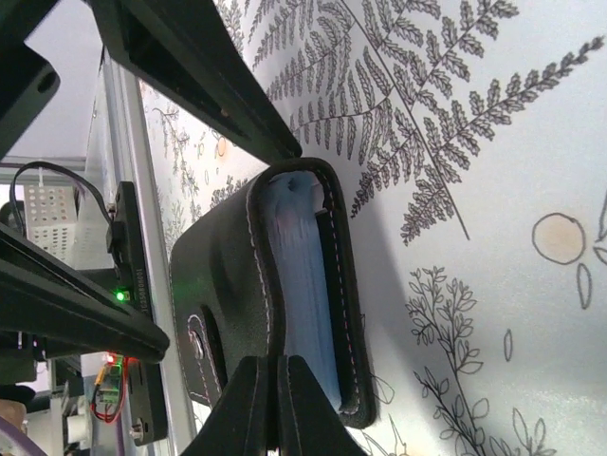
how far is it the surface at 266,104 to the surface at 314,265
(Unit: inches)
about 1.7 inches
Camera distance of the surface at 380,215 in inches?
about 4.1 inches
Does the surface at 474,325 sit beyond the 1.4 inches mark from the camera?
yes
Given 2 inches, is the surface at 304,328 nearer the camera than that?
no
